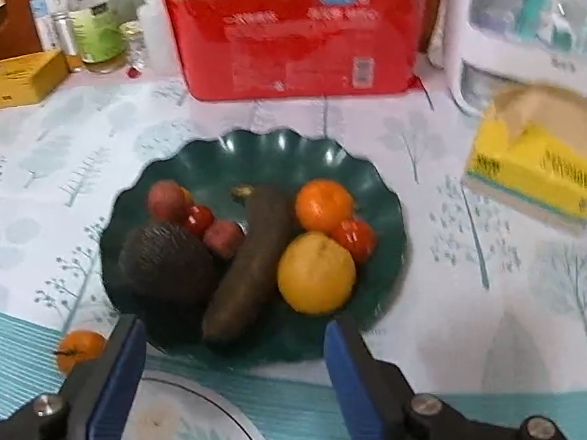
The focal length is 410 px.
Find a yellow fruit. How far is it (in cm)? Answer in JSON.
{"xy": [317, 271], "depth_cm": 25.1}
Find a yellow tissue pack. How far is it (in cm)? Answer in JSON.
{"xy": [535, 155], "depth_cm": 29.0}
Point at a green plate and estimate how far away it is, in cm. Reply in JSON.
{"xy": [279, 158], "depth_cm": 38.8}
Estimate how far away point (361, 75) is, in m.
0.446
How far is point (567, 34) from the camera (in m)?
0.301
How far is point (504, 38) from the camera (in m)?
0.329
